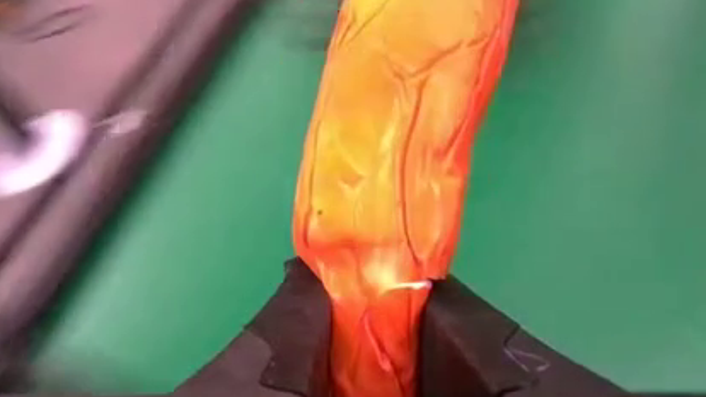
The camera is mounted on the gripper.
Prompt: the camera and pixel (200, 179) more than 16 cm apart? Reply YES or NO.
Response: YES.

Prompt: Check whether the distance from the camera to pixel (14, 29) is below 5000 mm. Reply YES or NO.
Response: YES.

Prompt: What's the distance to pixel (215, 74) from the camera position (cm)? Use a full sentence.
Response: The z-distance from the camera to pixel (215, 74) is 42.0 cm.

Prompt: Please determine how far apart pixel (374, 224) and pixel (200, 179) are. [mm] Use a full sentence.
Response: In the real scene, pixel (374, 224) and pixel (200, 179) are separated by 301 mm, point to point.

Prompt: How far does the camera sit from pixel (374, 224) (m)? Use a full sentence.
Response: The range from the camera to pixel (374, 224) is 0.088 m.

